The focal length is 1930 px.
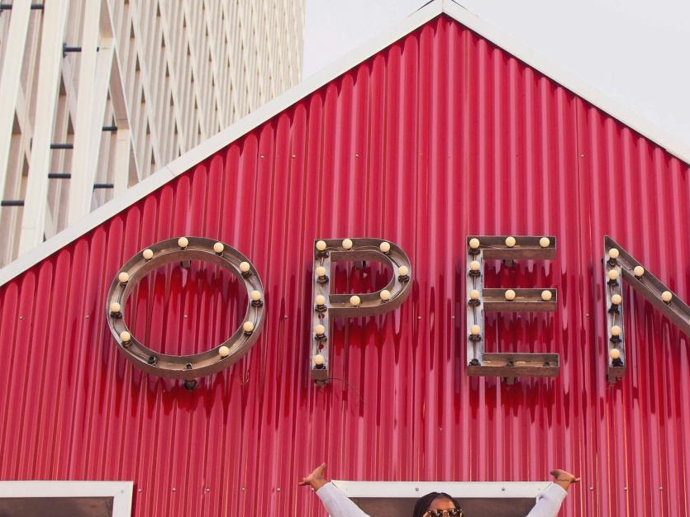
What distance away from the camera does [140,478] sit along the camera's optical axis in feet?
46.5

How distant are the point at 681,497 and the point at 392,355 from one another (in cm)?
243

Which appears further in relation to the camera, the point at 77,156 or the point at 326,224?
the point at 77,156

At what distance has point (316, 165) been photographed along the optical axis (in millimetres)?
15457

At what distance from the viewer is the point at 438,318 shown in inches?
579

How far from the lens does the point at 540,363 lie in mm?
14215

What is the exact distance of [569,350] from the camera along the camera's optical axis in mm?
14478

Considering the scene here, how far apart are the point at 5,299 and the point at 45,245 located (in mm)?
566

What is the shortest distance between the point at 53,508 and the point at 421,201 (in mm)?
3689

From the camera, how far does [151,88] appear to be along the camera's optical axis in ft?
157

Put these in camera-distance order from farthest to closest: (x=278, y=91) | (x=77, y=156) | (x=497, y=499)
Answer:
(x=278, y=91)
(x=77, y=156)
(x=497, y=499)

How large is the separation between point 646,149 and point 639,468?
2.79 metres

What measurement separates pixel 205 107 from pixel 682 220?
4299 cm

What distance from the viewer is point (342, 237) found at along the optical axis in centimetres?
1512

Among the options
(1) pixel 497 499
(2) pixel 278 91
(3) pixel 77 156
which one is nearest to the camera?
(1) pixel 497 499

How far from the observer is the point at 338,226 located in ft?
49.8

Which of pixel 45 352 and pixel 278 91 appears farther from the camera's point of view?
pixel 278 91

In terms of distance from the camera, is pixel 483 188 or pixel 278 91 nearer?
pixel 483 188

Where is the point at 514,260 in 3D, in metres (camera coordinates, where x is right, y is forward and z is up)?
(1.30, 14.84, -0.01)

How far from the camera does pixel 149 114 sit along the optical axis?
47.3 meters

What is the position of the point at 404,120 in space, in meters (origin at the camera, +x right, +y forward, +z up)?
(0.48, 15.66, 1.12)

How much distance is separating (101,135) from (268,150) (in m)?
26.8

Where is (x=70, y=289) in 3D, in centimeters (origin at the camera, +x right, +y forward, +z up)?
(-210, 1500, -24)
